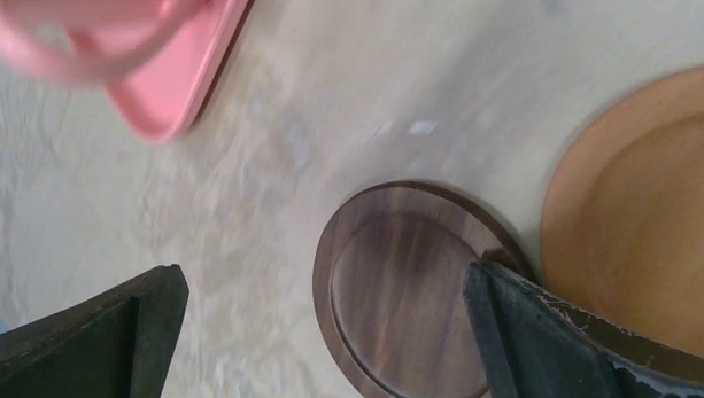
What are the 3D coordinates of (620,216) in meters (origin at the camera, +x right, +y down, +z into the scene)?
(0.071, 0.005, 0.130)

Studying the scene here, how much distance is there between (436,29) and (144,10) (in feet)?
0.365

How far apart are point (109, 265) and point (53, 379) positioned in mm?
249

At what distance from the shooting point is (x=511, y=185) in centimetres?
15.0

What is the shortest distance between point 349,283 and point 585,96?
10.1 centimetres

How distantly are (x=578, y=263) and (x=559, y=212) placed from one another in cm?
1.5

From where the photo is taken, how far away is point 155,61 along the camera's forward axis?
0.240 meters

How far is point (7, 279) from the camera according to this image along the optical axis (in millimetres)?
427

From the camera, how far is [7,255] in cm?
41.8

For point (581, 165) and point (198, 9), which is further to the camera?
point (198, 9)

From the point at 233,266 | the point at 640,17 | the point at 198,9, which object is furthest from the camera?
the point at 233,266

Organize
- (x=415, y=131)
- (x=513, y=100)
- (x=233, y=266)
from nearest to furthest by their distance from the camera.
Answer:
(x=513, y=100), (x=415, y=131), (x=233, y=266)

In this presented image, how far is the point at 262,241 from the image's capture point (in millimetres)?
222

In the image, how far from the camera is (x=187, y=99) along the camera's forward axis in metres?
0.216

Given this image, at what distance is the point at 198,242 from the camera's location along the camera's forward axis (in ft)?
0.823

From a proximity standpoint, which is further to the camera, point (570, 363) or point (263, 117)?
point (263, 117)

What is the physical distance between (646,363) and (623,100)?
0.254 feet

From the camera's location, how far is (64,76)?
142 millimetres

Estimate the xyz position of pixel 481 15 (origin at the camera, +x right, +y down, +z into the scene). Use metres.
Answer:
(0.039, -0.055, 0.147)

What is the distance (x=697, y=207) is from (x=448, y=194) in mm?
67

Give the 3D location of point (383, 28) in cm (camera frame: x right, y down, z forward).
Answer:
(1.1, -5.8, 16.8)

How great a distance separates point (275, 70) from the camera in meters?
0.201

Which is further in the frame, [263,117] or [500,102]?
[263,117]
